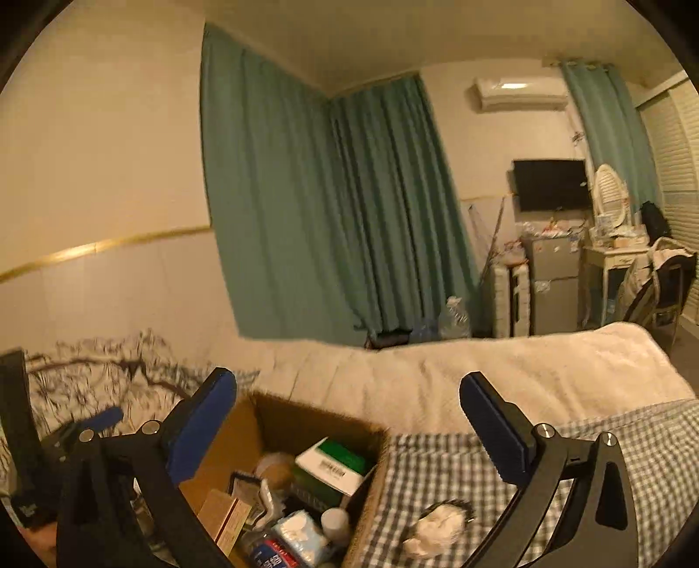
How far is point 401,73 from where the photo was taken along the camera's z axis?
1.848 metres

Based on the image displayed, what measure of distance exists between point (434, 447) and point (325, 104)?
8.908 feet

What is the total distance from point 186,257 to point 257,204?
1.727ft

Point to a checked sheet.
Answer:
(659, 466)

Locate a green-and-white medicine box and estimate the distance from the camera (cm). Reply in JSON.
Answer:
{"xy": [335, 463], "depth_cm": 30.8}

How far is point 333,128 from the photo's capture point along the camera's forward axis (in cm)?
219.8

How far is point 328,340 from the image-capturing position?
1.753 metres

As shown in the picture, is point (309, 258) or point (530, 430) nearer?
point (530, 430)

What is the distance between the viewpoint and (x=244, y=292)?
1113 millimetres

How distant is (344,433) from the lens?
34.1 centimetres

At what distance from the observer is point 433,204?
6.925 ft

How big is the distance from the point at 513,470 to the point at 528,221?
90.84 inches

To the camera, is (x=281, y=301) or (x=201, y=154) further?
(x=281, y=301)

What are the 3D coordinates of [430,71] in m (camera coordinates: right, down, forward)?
(0.738, -2.014, 1.750)

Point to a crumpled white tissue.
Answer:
(437,525)

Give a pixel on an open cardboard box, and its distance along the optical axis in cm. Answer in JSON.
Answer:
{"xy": [227, 441], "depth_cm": 32.5}

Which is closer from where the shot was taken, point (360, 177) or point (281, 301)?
point (281, 301)

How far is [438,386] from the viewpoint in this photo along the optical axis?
1.655 ft

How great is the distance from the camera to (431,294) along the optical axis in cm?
232.5

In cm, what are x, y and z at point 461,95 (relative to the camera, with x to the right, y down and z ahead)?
(97.5, -171.0, 171.9)

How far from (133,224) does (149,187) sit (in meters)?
0.153

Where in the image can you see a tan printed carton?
[225,517]
